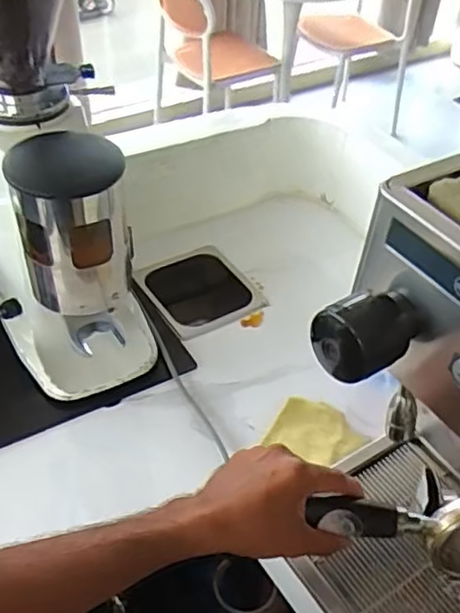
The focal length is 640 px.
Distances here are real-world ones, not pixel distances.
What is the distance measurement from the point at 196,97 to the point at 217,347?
1.715 m

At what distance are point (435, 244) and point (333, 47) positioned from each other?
2.503 meters

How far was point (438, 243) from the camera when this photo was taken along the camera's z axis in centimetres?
37.5

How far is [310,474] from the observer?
0.482 m

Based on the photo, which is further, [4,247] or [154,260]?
[154,260]

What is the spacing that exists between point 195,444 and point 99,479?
0.128 meters

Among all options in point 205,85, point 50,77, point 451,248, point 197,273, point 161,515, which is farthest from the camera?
point 205,85

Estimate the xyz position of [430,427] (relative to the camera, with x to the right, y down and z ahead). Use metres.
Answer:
(0.215, 0.131, 0.675)

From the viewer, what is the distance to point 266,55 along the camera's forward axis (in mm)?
2391

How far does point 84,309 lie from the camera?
0.728 meters

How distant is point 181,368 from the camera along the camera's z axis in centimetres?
87.1

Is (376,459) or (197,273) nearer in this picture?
(376,459)

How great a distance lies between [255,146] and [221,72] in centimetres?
134.4

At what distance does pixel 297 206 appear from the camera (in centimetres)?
115.1

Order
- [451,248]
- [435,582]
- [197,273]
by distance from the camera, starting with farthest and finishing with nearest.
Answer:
[197,273], [435,582], [451,248]

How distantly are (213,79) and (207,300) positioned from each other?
59.88 inches

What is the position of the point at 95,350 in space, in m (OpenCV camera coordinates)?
(-0.172, 0.058, 0.810)

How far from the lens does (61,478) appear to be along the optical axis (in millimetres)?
775

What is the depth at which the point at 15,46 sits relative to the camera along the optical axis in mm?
646

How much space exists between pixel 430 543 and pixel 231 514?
16.8cm

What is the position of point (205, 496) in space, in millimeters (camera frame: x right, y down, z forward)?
(-19, 146, 474)

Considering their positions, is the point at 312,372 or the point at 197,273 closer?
the point at 312,372

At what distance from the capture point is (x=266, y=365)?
88.7cm
